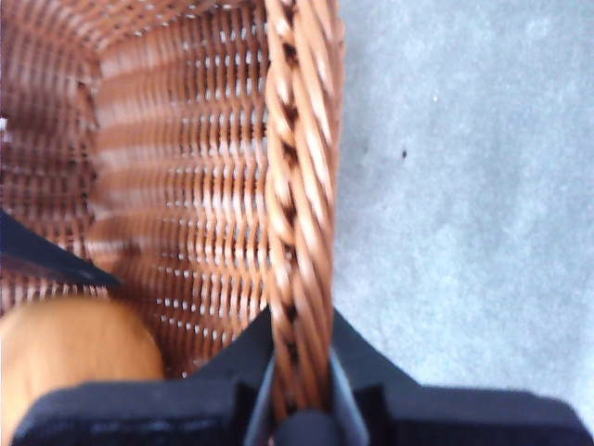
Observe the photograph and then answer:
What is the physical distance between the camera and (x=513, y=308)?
196mm

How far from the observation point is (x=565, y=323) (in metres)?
0.184

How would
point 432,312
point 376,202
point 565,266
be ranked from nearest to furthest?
point 565,266 → point 432,312 → point 376,202

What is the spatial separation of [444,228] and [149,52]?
17.4 cm

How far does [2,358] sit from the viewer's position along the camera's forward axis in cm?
16.3

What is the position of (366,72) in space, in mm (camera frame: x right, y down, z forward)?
(37, -88, 249)

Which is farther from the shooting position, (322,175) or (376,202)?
(376,202)

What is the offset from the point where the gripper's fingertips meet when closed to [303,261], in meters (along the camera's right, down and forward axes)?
(0.000, -0.017, -0.044)

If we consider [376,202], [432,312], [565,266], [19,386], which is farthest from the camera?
[376,202]

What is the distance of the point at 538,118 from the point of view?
0.647 ft

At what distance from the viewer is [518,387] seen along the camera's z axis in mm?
192

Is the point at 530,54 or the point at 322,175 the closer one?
the point at 322,175

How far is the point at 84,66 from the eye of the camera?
229 millimetres

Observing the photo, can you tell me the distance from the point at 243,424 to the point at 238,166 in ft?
0.424

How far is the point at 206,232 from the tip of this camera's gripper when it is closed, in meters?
0.070

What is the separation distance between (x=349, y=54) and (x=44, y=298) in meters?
0.210

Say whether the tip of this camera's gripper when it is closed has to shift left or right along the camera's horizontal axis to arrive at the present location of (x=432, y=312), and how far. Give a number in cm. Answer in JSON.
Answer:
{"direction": "right", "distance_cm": 6.6}

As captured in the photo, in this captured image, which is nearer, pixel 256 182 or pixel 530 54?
pixel 256 182

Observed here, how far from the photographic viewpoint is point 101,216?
0.227 m

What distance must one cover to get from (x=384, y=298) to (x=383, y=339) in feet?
0.072

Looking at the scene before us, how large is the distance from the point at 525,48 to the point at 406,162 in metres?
0.077

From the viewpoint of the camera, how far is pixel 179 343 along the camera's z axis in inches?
7.50

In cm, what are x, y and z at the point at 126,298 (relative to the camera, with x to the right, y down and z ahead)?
(-8.9, 3.9, 21.1)

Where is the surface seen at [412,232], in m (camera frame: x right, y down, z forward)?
(0.058, 0.006, 0.225)

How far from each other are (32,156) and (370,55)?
193 millimetres

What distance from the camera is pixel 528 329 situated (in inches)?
7.55

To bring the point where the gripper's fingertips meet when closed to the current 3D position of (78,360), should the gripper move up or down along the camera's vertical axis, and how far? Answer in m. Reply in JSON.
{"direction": "down", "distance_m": 0.029}
